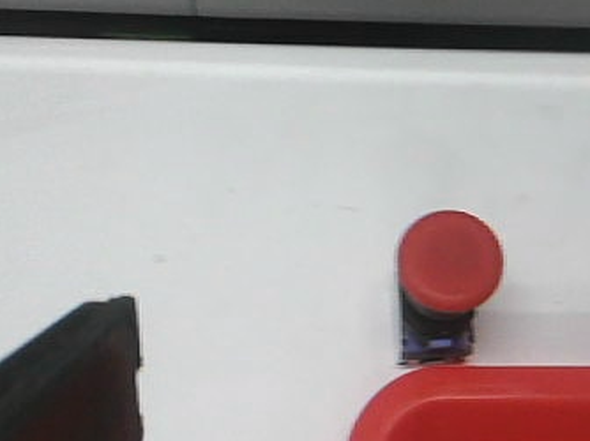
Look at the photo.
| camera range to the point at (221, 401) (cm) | 35.9 |
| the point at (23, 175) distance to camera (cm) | 40.7 |
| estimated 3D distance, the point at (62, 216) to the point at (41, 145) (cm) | 3.9 |
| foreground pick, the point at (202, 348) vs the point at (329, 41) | point at (202, 348) |
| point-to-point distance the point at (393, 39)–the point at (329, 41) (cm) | 3.3 |
